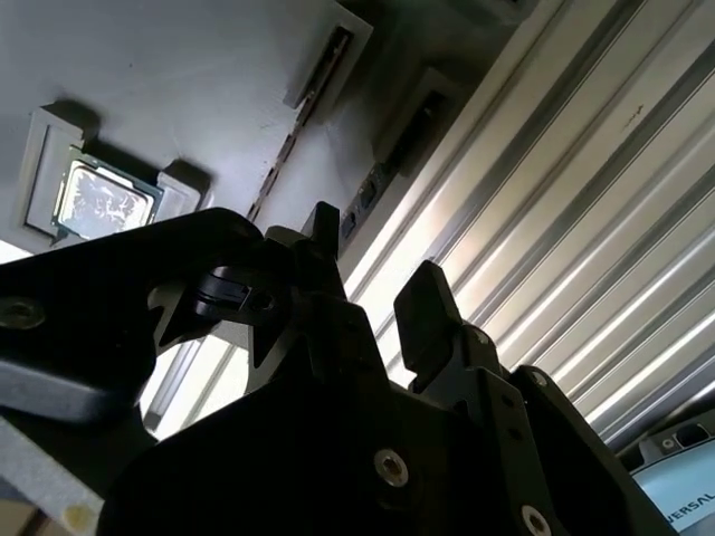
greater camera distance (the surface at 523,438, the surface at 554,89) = the surface at 554,89
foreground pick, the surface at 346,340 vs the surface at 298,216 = the surface at 346,340
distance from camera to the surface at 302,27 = 15.5 cm
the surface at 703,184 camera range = 19.0 cm
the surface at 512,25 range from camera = 15.6 cm
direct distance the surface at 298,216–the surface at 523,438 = 13.3 cm
